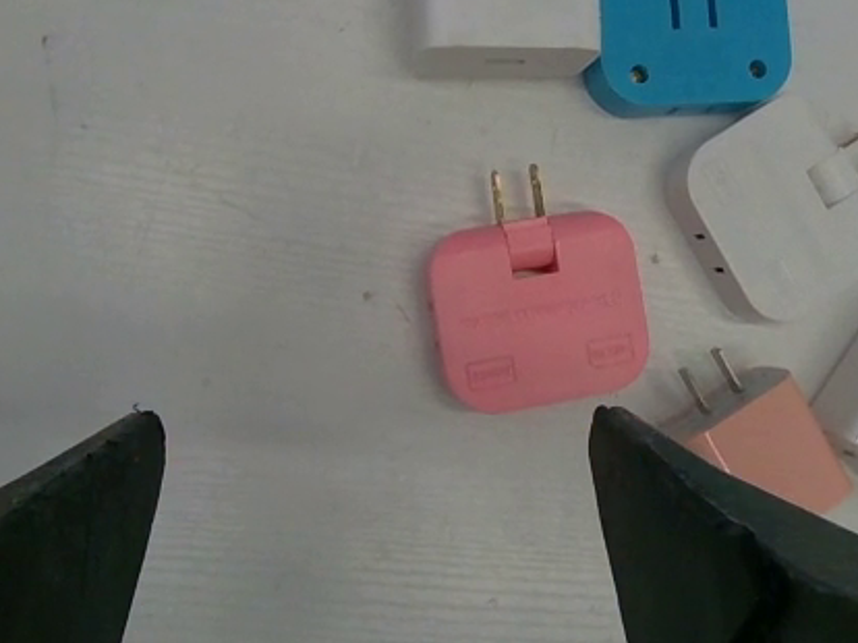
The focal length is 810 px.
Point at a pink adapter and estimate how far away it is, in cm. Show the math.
Pixel: (537, 301)
Edge pixels: (432, 305), (636, 266)
Span in the image = sqrt((636 - 432)^2 + (305 - 266)^2) = 208 px
Actual span ≈ 6.3 cm
Depth = focal length * actual span / span in the image = 810 * 6.3 / 208 = 24.5 cm
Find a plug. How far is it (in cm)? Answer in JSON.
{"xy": [693, 3], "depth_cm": 25.1}
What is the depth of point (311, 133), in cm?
25.0
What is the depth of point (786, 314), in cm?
25.4
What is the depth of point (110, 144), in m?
0.243
